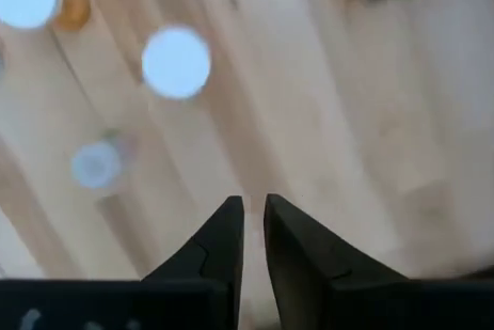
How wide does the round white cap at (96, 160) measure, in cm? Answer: 3.6 cm
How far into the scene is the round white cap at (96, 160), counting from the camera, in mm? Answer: 250 mm
